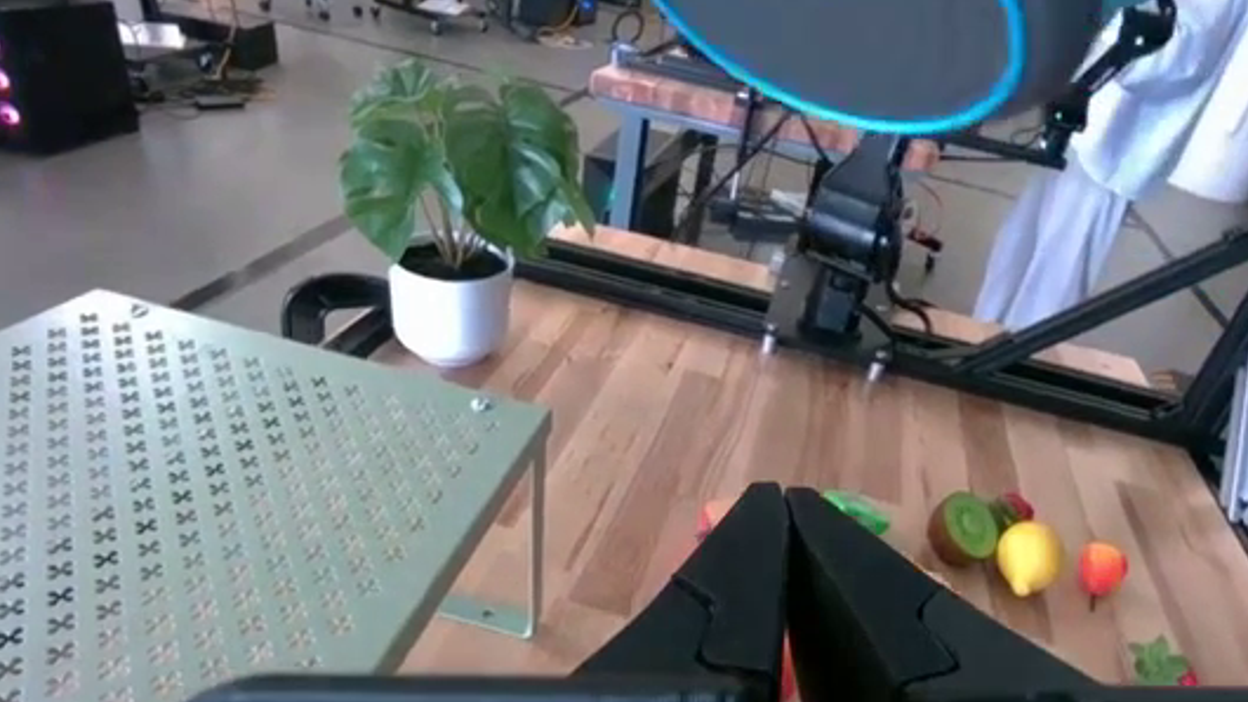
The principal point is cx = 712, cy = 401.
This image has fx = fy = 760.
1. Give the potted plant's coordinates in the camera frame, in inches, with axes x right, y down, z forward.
(-6.4, -6.2, 19.5)
